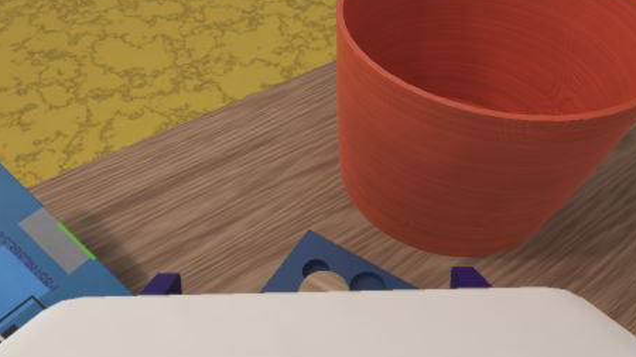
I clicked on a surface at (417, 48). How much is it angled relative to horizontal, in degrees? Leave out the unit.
87
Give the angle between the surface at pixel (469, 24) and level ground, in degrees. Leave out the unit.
88
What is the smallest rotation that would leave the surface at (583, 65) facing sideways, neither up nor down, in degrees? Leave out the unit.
2
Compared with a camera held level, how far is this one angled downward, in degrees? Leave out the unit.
50
